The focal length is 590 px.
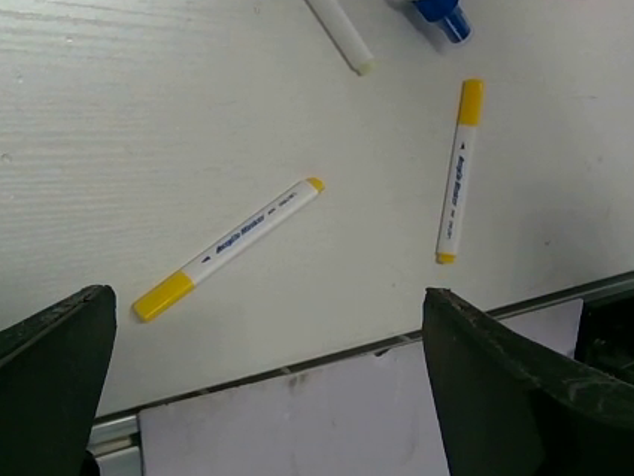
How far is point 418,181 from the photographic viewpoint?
0.383 metres

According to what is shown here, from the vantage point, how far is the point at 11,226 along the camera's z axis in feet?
0.828

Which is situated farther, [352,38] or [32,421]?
[352,38]

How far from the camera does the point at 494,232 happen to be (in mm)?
433

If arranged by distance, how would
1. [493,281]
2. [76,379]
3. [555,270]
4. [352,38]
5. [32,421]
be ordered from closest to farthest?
[32,421]
[76,379]
[352,38]
[493,281]
[555,270]

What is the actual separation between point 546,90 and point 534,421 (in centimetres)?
40.3

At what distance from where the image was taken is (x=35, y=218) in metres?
0.258

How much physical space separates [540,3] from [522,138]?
0.307 ft

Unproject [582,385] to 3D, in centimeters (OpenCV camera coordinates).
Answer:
(3.8, 2.1, 8.5)

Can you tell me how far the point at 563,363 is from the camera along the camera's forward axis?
0.096 metres

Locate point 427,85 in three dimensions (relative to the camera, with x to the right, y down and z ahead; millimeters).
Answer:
(69, -96, 371)

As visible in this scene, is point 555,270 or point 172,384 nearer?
point 172,384

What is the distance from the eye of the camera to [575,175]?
1.561 ft

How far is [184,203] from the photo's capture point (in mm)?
296

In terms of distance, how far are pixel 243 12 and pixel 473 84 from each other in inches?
6.63

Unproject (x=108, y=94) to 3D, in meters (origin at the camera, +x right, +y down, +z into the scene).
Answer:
(-0.097, -0.066, 0.265)

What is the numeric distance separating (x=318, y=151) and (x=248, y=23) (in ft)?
0.263

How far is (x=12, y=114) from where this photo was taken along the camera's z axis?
244 millimetres

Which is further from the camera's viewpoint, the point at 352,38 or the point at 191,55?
the point at 352,38

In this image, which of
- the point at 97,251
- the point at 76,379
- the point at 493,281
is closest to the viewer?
the point at 76,379

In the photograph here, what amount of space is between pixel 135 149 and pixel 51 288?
0.250 feet

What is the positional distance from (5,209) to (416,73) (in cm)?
24.6

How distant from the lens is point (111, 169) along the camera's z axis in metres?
0.272
